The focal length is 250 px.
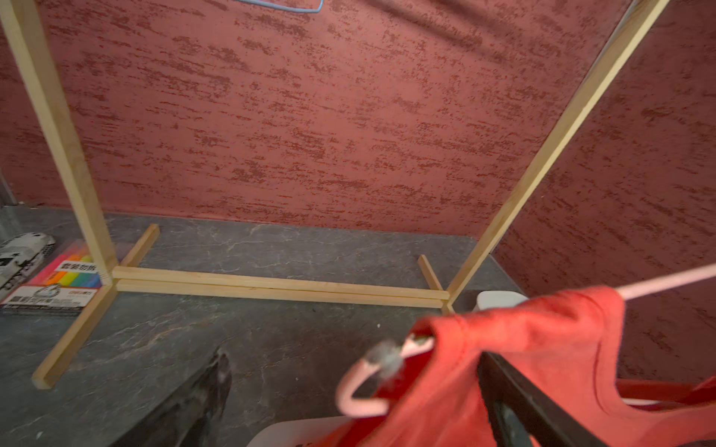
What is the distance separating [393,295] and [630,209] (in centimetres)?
55.2

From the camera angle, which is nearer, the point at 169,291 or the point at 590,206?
the point at 169,291

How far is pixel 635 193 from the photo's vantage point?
54.2 centimetres

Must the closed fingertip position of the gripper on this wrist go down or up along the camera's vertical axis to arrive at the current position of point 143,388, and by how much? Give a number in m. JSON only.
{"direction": "down", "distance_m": 0.142}

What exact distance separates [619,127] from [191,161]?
3.120 ft

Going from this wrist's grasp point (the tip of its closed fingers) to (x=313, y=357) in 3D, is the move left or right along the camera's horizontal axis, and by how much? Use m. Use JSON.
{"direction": "left", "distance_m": 0.066}

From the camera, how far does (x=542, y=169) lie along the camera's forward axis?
1.218 ft

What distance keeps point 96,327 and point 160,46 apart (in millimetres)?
410

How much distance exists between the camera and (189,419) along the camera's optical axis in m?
0.071

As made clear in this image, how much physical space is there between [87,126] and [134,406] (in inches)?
17.68

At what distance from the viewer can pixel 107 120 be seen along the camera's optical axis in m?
0.446

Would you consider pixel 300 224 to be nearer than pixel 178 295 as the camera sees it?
No

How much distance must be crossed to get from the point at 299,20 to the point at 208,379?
0.504m

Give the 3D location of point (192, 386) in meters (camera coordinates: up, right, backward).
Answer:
(-0.046, -0.049, -0.075)

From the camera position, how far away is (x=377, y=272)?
1.920ft

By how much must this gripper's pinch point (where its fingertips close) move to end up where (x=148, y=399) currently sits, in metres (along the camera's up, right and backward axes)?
(-0.150, -0.249, -0.206)

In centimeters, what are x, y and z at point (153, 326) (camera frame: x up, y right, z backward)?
(-14.3, -29.5, -36.6)

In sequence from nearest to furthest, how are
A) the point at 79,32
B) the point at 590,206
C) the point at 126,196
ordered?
the point at 79,32
the point at 126,196
the point at 590,206

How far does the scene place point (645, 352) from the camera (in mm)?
511

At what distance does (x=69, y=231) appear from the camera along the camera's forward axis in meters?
0.449

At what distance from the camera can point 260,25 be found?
0.417 metres

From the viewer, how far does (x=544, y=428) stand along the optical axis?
6.4cm

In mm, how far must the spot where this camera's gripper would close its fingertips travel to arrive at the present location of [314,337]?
357

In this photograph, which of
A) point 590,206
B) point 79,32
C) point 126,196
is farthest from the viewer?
point 590,206

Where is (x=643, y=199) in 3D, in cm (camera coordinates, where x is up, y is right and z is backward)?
(4.5, 61.1, -53.0)

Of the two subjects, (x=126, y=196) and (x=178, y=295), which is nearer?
(x=178, y=295)

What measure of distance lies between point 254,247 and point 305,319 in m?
0.196
